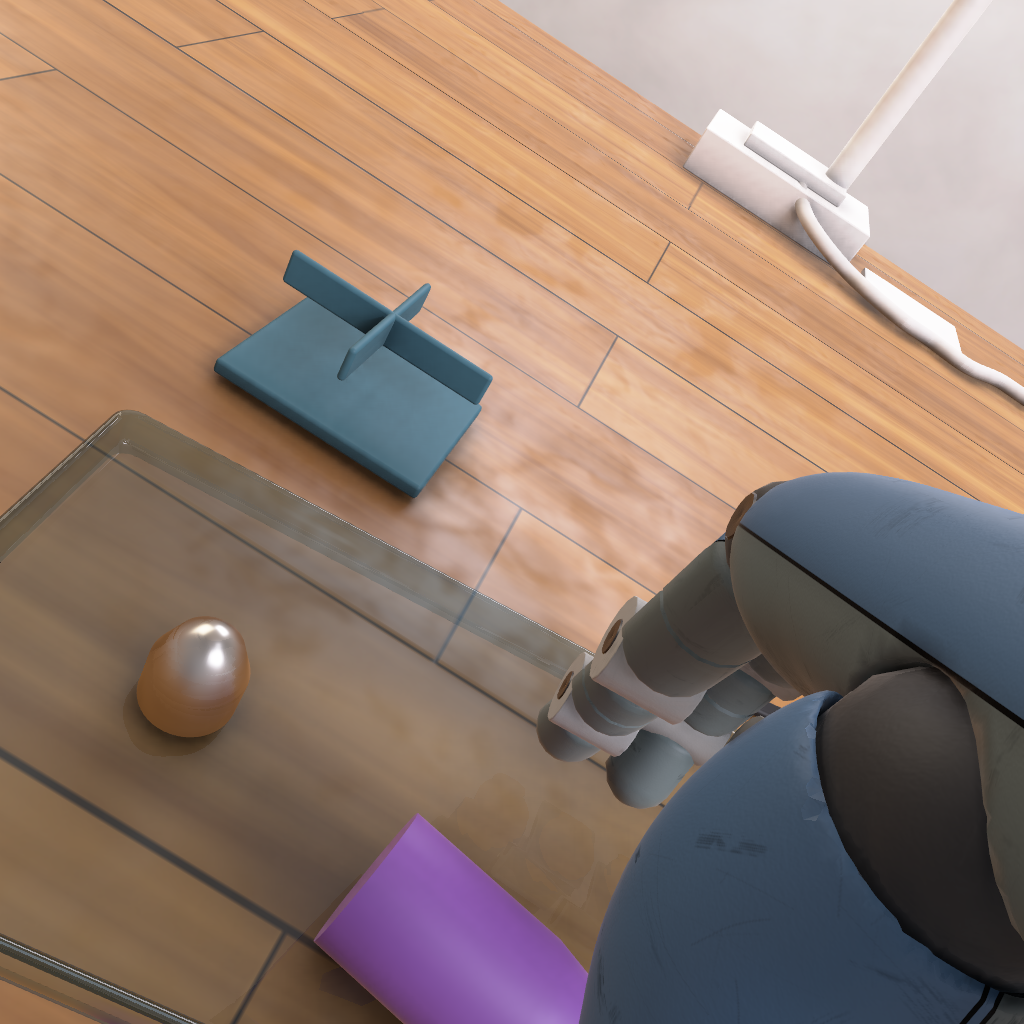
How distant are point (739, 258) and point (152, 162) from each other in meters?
0.58

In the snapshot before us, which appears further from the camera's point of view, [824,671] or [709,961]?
[824,671]

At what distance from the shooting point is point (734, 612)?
0.673ft

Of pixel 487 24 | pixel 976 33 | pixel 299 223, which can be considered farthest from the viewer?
pixel 976 33

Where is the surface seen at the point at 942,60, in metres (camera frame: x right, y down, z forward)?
(0.453, -0.475, 0.960)

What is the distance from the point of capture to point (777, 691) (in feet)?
0.92

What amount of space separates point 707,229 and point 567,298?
339 millimetres

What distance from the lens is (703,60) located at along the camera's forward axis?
6.327 ft

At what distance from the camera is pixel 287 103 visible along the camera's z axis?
0.66 m

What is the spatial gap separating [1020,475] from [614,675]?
0.76 meters

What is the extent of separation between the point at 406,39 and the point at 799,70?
50.98 inches

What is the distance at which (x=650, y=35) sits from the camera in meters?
1.93

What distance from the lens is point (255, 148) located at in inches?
23.30

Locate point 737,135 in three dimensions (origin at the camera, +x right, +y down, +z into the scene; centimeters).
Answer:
(26.1, -43.6, 105.5)

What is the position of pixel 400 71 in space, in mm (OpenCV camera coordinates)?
(-100, -397, 821)

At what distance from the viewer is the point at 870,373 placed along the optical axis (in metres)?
0.86

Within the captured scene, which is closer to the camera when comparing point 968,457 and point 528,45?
point 968,457

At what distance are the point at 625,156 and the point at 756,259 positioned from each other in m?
0.18

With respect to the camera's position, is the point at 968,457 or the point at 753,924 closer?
the point at 753,924

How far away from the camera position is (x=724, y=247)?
35.87 inches

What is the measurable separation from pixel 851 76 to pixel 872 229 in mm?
319

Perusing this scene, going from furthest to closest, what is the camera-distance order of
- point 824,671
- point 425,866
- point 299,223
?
point 299,223
point 425,866
point 824,671

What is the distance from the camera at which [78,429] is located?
0.36 m
